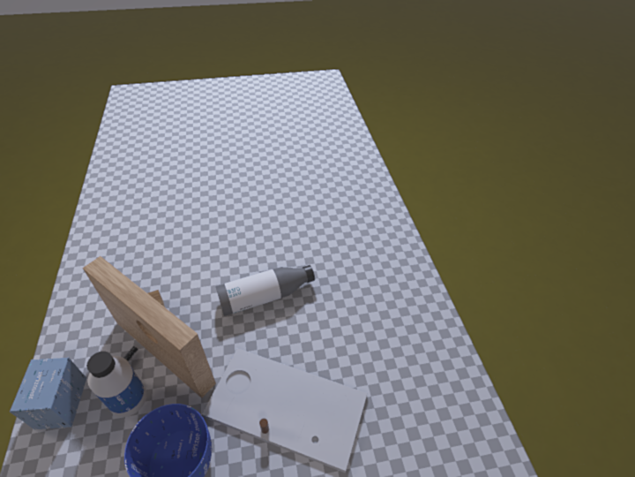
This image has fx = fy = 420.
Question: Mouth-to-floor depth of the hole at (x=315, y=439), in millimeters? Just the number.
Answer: 6

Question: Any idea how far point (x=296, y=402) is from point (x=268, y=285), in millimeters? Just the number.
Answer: 190

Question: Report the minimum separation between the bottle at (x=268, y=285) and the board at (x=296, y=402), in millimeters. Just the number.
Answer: 60

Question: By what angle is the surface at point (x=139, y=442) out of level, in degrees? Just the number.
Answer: 84

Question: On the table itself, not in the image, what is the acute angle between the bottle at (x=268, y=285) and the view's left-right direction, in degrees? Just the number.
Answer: 22

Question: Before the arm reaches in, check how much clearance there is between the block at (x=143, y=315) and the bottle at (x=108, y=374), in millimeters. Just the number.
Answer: 39

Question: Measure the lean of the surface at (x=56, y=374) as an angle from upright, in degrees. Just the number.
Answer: 90

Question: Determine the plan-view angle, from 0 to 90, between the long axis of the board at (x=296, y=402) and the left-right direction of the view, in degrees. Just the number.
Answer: 20

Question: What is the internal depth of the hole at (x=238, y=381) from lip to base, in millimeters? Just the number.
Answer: 5

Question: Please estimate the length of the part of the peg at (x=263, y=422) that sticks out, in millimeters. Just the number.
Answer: 26

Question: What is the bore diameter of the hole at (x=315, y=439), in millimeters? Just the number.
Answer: 10

